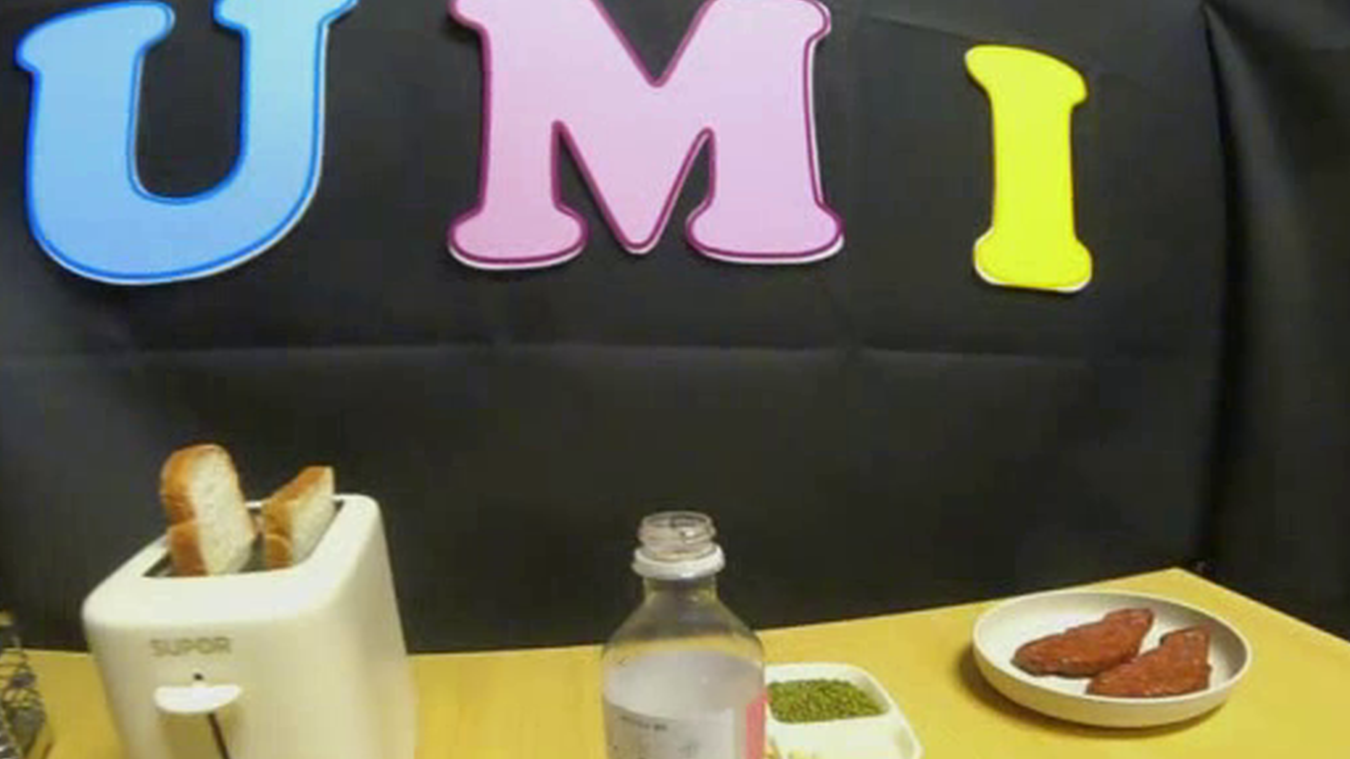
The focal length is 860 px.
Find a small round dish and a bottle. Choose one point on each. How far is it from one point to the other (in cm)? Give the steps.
Small round dish: pixel (1027, 618), depth ≈ 60.7 cm
Bottle: pixel (689, 657), depth ≈ 28.9 cm
Offset across the image ≈ 27.3 cm
Depth offset = 60.7 − 28.9 = 31.8 cm
Straight-line distance = √(offset across the image² + depth offset²) = √(27.3² + 31.8²) = 41.9 cm
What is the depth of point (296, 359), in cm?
63.4
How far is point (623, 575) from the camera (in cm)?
74.2
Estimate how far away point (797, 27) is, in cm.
70.9
